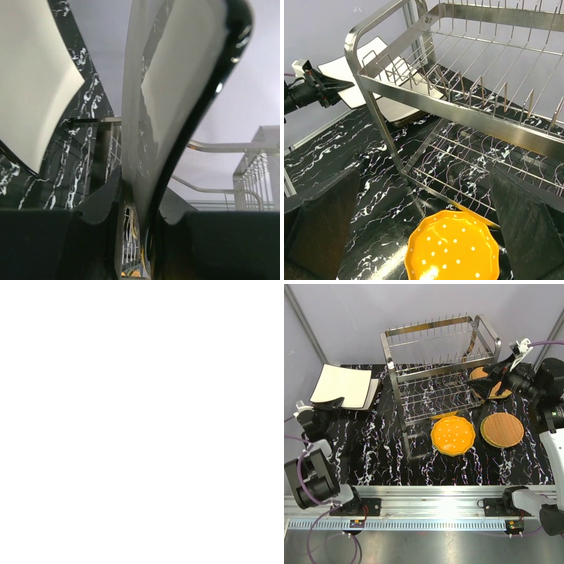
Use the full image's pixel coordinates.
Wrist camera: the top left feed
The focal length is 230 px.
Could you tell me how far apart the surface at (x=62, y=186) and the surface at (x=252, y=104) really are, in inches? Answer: 19.8 in
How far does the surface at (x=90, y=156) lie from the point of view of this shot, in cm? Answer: 51.6 cm
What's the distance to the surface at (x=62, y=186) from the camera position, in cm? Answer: 40.4 cm
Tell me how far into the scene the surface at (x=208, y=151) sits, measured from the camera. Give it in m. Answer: 0.361 m
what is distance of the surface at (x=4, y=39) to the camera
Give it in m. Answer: 0.244 m
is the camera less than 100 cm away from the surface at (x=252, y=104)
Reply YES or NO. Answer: YES
